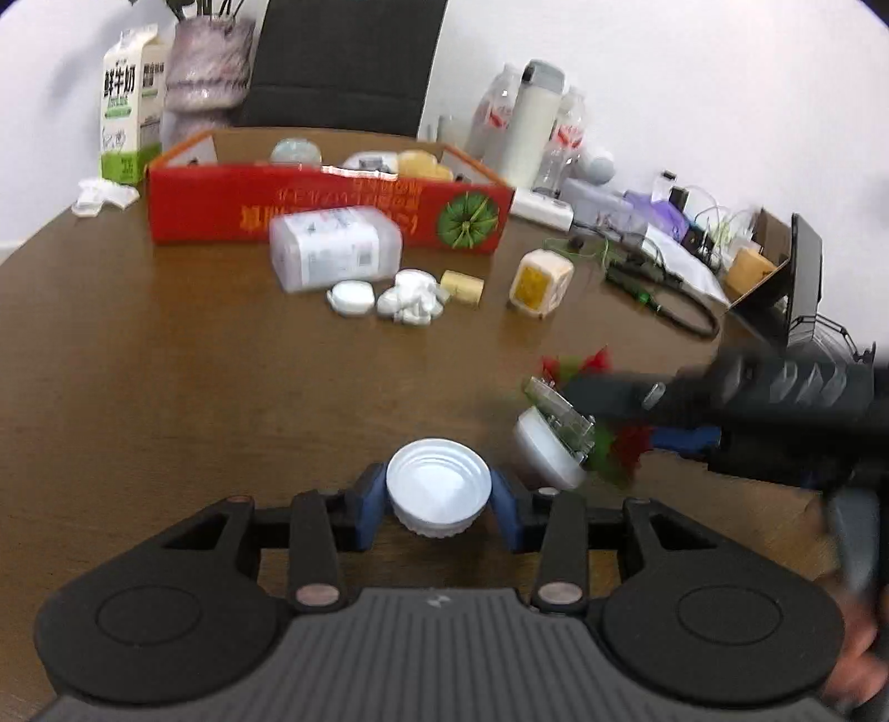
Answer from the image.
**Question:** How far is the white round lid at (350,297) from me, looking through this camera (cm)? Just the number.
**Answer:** 25.6

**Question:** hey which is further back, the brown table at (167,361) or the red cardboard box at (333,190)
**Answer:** red cardboard box

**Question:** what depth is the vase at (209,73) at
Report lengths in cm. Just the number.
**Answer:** 38.6

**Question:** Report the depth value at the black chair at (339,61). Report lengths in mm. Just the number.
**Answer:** 438

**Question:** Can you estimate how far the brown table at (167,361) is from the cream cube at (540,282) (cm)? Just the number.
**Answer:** 25.7

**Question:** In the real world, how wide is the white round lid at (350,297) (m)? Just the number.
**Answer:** 0.031

